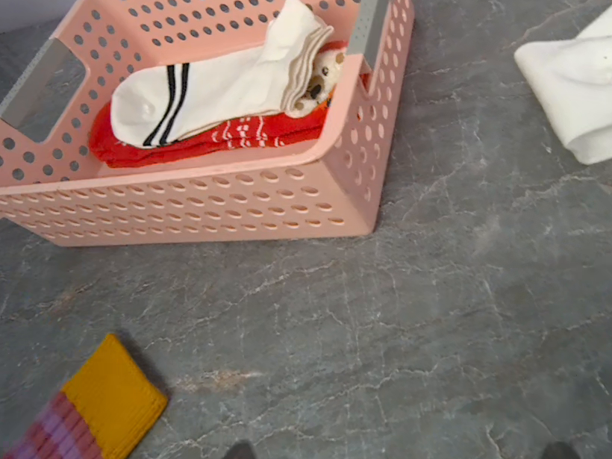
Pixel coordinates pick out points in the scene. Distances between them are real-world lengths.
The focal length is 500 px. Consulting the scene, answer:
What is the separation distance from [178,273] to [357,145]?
159 millimetres

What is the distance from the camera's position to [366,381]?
0.259 m

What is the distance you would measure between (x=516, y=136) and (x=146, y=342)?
0.851 feet

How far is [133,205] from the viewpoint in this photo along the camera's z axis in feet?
1.068

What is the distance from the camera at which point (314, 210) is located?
279 mm

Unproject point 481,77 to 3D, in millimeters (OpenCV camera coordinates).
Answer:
(120, -97, 321)

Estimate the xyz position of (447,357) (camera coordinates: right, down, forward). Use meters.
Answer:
(0.071, 0.058, 0.243)

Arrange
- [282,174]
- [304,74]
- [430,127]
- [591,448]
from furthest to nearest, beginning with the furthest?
[304,74]
[430,127]
[282,174]
[591,448]

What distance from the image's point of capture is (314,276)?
0.306 metres

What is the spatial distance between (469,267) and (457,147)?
7.9cm

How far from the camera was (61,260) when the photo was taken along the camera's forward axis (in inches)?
16.85

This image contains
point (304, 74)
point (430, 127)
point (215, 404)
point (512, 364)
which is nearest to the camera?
point (512, 364)

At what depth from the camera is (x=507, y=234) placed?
10.16 inches

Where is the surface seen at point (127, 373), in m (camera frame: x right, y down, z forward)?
(-0.101, 0.078, 0.328)

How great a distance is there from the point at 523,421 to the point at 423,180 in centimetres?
14.1

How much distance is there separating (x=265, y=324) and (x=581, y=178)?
0.196 m

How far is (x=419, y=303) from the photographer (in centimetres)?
26.4

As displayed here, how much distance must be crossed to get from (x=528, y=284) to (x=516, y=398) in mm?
52

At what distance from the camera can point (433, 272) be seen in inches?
10.56

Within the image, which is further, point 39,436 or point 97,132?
point 97,132

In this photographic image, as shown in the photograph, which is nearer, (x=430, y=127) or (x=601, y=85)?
(x=601, y=85)

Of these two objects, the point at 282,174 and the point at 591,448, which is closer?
the point at 591,448

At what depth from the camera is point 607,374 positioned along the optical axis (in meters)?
0.205
